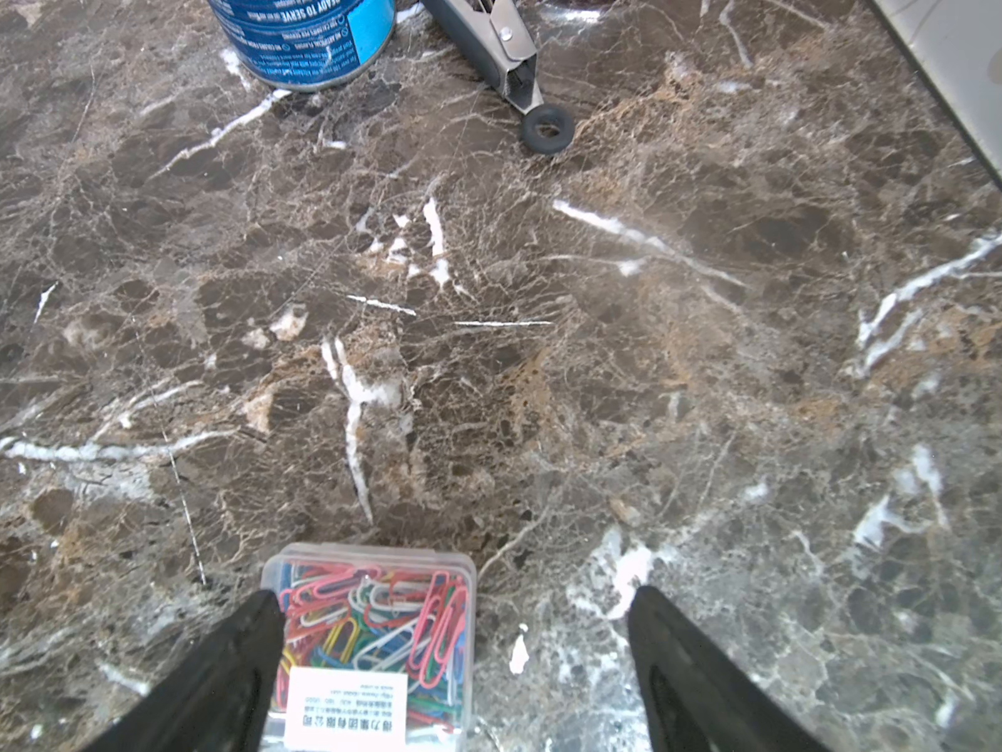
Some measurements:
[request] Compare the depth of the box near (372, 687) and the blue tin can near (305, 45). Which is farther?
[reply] the blue tin can
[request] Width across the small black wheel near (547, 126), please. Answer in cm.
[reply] around 2.3 cm
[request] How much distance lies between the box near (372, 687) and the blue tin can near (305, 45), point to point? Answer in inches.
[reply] around 9.1 in
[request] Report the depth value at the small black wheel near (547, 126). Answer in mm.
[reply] around 192 mm
